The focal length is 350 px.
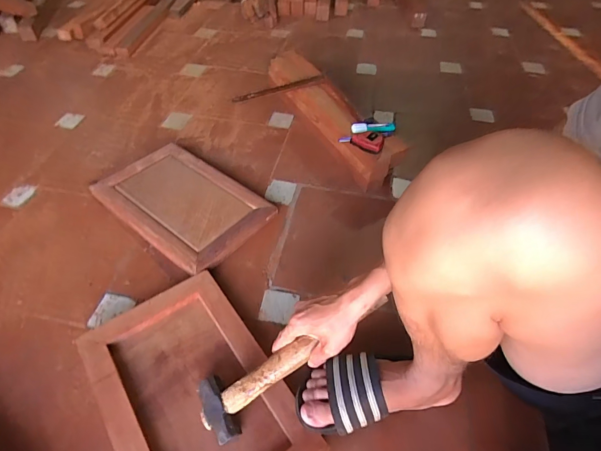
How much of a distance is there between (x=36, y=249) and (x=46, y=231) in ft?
0.161

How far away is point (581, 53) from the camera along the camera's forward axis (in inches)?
54.56

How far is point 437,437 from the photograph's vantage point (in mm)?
543

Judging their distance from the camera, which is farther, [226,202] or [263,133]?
[263,133]

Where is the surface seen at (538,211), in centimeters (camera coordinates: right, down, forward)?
(11.8, -0.7, 17.7)

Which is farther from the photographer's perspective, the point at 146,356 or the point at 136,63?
the point at 136,63

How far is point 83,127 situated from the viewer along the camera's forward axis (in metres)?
1.029

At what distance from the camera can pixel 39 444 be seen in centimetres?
52.7

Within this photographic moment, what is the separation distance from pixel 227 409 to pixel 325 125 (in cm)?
72.2

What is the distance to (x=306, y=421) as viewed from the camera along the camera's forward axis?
50.5cm

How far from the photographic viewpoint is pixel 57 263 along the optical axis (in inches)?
28.73

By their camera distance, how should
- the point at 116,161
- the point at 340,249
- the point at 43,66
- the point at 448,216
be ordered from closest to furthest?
1. the point at 448,216
2. the point at 340,249
3. the point at 116,161
4. the point at 43,66

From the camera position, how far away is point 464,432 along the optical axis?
1.793 ft

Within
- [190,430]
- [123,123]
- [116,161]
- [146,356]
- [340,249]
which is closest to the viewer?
[190,430]

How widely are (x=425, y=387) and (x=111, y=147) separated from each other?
95.0 centimetres

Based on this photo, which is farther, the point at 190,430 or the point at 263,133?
the point at 263,133

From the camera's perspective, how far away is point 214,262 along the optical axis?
2.316 feet

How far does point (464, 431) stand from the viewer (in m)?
0.547

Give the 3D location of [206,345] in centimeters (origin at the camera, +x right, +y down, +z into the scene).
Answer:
(-16.4, 21.0, 62.0)

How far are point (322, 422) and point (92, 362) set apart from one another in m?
0.370

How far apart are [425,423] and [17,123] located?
1267 millimetres

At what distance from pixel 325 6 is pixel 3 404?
165.2 cm

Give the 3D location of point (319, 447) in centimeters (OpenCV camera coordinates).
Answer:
(2.7, 31.4, 50.3)
